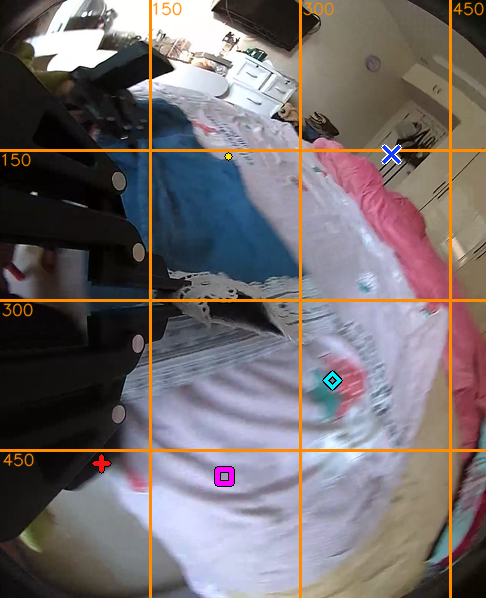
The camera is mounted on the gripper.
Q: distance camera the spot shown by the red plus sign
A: about 10.0 cm
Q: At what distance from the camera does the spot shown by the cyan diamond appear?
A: about 21.1 cm
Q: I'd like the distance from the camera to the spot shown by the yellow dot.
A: about 40.8 cm
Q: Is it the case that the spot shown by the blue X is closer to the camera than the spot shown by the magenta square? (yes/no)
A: no
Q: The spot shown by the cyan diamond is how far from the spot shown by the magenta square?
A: about 14.2 cm
